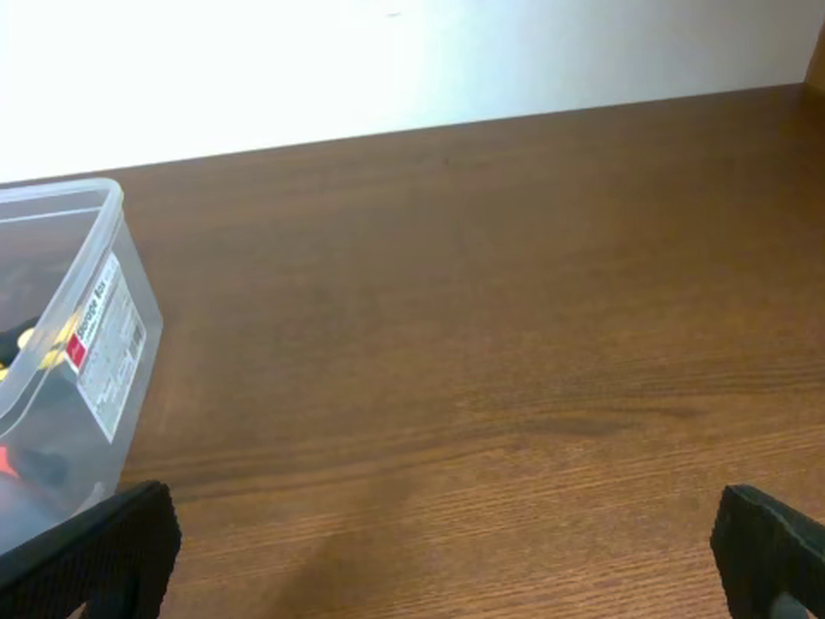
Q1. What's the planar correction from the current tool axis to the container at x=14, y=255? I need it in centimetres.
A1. left by 25.9 cm; down by 3.8 cm

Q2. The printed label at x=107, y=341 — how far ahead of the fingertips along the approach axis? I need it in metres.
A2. 0.168 m

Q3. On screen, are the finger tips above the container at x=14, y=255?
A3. no

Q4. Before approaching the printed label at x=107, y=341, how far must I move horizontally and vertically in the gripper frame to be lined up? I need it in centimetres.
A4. left by 16.7 cm; down by 5.7 cm

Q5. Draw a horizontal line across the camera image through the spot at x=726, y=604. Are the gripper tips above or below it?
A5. above

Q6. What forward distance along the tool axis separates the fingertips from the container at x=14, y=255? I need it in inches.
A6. 9.5 in

